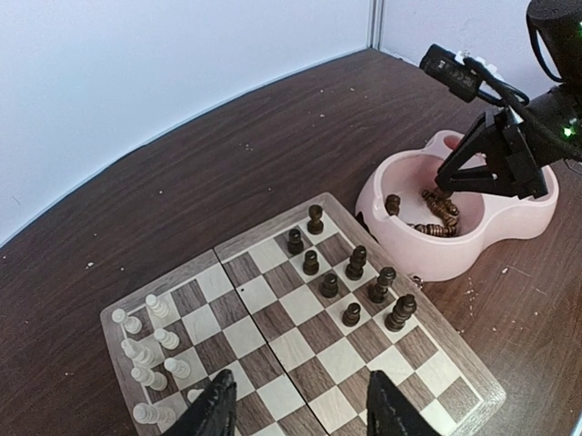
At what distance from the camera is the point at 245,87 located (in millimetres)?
565

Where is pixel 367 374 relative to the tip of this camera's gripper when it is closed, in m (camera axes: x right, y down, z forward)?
(0.055, 0.068, 0.133)

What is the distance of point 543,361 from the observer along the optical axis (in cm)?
23.0

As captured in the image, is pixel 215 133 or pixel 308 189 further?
pixel 215 133

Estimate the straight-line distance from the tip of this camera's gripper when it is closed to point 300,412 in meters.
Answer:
0.149

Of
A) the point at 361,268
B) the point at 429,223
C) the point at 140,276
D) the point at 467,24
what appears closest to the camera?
the point at 361,268

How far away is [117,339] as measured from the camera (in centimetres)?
24.8

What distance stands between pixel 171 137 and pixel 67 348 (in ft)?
1.194

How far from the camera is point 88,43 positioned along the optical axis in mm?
320

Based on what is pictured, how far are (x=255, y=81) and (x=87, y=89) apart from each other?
0.329 meters

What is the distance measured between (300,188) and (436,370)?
0.262 m

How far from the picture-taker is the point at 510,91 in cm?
17.9

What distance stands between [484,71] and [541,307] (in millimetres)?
265

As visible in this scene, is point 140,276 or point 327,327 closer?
point 327,327

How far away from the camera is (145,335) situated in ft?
0.823

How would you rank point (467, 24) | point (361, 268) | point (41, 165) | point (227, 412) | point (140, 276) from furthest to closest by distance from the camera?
1. point (467, 24)
2. point (41, 165)
3. point (140, 276)
4. point (361, 268)
5. point (227, 412)

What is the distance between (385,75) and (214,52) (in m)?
0.350

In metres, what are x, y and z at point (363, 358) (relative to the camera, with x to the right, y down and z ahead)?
(0.053, 0.109, 0.235)

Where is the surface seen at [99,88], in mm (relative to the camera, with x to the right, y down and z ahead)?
(-313, -217, 377)

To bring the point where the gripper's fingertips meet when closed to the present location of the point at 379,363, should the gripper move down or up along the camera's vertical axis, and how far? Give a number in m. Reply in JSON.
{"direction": "down", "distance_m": 0.061}

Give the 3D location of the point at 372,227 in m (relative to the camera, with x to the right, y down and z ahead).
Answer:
(0.077, 0.001, 0.315)

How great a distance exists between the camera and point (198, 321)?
260 millimetres

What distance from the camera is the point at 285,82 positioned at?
567 millimetres

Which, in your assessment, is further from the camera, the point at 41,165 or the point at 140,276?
the point at 41,165

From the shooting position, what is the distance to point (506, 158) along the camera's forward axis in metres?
0.194

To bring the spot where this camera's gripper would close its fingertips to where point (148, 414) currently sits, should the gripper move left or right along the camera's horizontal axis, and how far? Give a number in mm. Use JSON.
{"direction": "left", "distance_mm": 108}

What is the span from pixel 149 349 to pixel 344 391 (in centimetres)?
17.3
